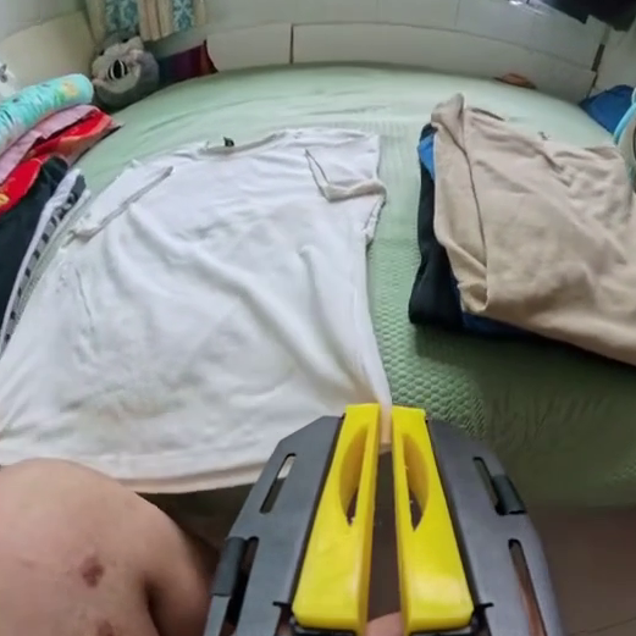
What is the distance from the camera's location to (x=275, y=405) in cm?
30.4

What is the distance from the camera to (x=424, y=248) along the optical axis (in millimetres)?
376

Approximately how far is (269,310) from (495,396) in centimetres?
23.8

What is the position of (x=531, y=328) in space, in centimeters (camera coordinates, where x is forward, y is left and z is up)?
(23.9, -16.7, -0.1)

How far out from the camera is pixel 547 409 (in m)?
0.26

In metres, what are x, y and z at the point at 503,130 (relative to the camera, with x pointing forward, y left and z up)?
(0.399, -0.226, 0.271)

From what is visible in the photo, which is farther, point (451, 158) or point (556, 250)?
point (451, 158)

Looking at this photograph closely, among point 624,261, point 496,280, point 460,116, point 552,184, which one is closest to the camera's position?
point 496,280

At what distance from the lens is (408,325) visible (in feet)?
1.09

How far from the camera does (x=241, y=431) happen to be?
11.66 inches

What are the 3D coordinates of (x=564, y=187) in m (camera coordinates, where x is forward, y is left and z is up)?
(0.348, -0.285, 0.184)

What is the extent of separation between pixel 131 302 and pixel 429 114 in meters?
0.81

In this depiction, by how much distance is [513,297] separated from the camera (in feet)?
0.78

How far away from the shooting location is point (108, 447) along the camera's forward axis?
0.31 m

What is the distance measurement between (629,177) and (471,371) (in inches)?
16.24

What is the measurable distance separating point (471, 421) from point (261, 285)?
26.7 cm

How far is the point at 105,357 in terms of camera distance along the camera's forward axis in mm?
377

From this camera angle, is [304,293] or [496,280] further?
[304,293]

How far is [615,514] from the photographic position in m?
0.56

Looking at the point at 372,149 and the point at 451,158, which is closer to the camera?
the point at 451,158

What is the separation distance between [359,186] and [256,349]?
0.30 metres

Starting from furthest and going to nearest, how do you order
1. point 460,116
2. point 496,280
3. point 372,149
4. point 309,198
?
point 372,149 > point 309,198 > point 460,116 > point 496,280

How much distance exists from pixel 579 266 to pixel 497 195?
10.7cm
